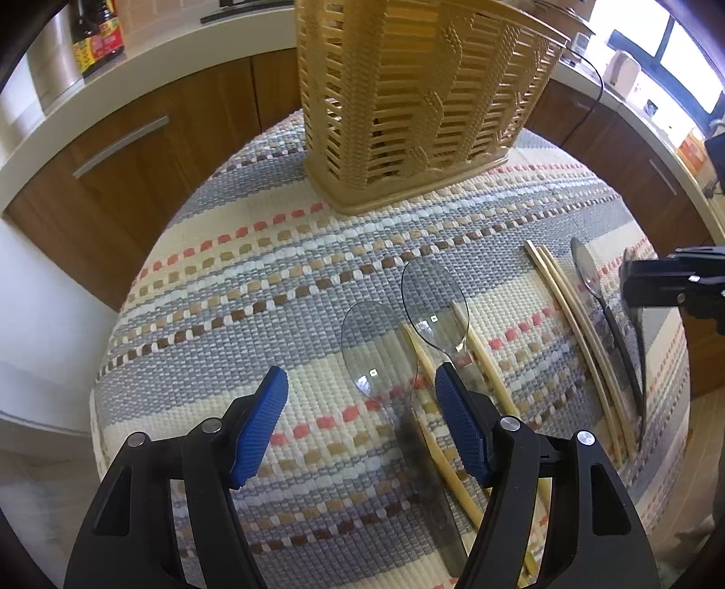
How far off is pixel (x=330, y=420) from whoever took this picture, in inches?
about 5.0 in
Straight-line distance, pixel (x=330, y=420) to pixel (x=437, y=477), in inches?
about 2.5 in
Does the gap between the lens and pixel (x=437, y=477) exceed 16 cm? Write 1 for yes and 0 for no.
0
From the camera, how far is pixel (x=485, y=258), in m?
about 0.171 m
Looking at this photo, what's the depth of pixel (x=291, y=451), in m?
about 0.119 m
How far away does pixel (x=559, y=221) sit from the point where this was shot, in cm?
about 19.6 cm
